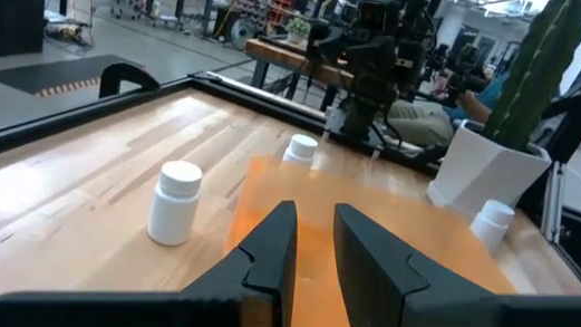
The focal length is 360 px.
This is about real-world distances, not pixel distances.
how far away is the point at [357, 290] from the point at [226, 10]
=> Around 464.4 centimetres.
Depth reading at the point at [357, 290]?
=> It's 8.2 centimetres away.
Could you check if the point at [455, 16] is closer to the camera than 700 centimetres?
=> Yes.
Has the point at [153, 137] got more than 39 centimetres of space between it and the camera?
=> Yes.
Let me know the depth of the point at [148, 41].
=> Somewhere near 416.4 centimetres.
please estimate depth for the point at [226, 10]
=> Depth: 427.0 centimetres.
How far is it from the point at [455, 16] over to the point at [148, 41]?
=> 336.5 centimetres
